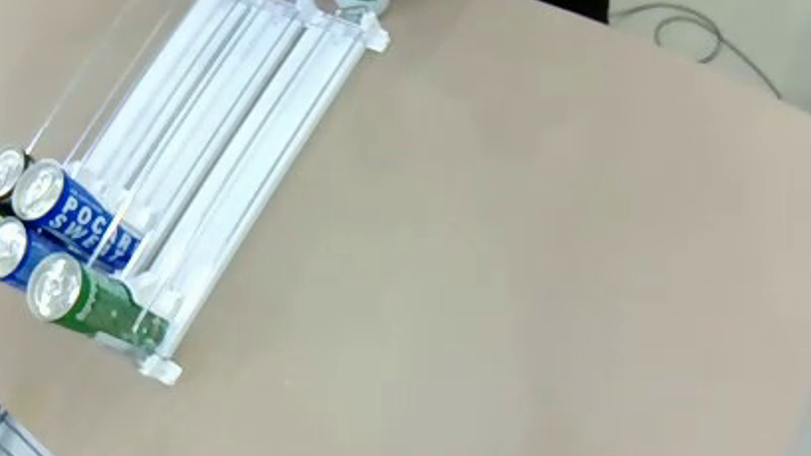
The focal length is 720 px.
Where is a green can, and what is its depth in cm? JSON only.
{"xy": [76, 298], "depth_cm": 50.9}
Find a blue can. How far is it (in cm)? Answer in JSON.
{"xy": [10, 252], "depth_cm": 54.1}
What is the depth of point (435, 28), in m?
0.645
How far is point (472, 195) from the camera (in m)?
0.585
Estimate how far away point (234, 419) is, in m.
0.592
